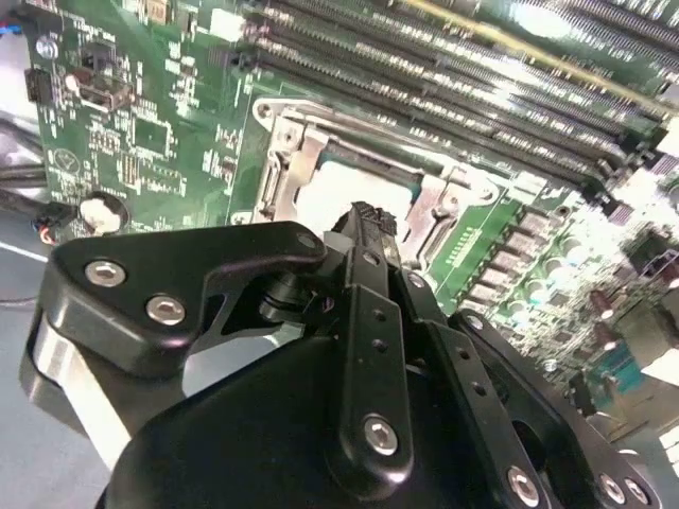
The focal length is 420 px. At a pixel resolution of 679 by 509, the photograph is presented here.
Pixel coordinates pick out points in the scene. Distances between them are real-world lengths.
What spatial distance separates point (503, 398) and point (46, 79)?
0.657 ft

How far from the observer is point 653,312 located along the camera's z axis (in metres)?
0.183

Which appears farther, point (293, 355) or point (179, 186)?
point (179, 186)

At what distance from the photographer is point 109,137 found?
18.1cm

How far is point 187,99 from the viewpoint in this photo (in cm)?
16.5

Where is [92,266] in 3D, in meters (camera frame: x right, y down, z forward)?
(-0.041, 0.002, 0.070)

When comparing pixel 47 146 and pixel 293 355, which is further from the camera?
pixel 47 146

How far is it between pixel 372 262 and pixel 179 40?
11.0 cm

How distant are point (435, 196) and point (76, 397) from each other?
0.137 m

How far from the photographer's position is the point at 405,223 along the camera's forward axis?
6.95 inches

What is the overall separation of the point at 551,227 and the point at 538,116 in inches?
1.98

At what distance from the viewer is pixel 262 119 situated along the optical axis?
16.4 centimetres

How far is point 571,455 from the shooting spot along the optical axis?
8.4 centimetres

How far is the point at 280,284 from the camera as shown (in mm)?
105

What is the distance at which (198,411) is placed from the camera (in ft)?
0.198

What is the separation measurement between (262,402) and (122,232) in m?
0.179

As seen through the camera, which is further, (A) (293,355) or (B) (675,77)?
(B) (675,77)

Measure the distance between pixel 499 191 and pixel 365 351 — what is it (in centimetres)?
11.6

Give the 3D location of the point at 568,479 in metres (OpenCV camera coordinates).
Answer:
(0.045, 0.045, 0.082)

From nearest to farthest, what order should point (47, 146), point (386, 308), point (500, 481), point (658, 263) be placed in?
point (500, 481) → point (386, 308) → point (658, 263) → point (47, 146)

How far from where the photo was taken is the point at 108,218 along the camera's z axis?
7.92 inches

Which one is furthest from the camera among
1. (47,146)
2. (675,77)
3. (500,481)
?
(47,146)

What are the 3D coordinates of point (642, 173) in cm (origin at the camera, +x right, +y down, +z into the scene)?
(10.2, -2.6, 13.9)
